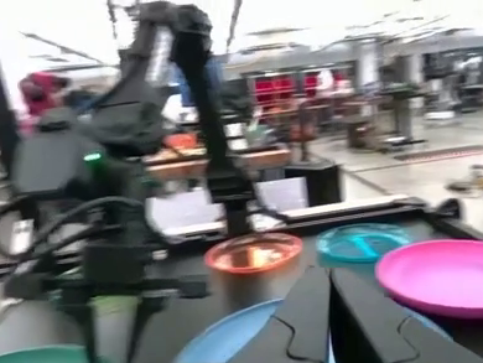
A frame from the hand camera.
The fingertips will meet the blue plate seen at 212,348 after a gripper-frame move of 8.6 centimetres left, 21.7 centimetres down and 24.6 centimetres forward.
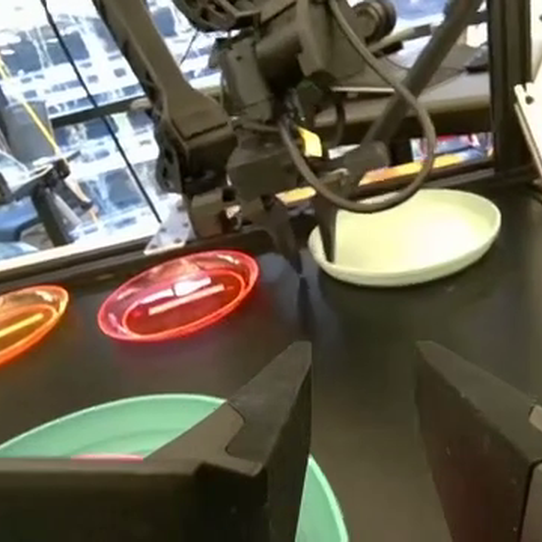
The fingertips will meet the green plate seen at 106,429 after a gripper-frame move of 13.2 centimetres left, 12.4 centimetres down and 13.6 centimetres forward.
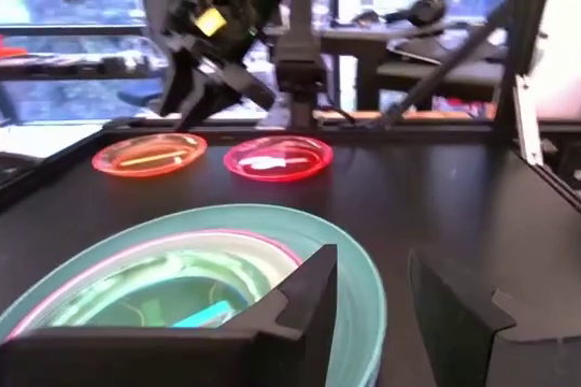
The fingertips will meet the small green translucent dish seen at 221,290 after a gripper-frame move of 10.4 centimetres left, 10.7 centimetres down and 13.5 centimetres forward.
